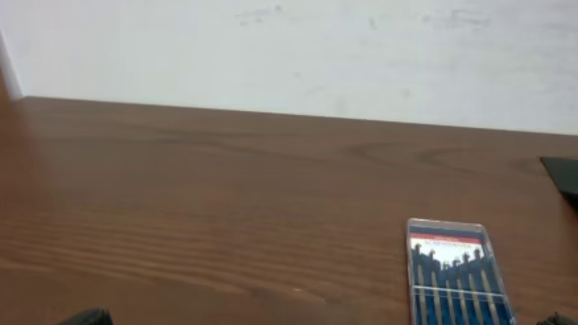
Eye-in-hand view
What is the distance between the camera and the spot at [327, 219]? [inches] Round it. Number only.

16

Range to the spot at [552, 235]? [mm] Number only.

372

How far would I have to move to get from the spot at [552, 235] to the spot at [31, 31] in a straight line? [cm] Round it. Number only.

73

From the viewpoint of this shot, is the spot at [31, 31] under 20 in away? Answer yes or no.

no

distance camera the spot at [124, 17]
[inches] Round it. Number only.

24

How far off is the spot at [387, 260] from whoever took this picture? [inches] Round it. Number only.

14

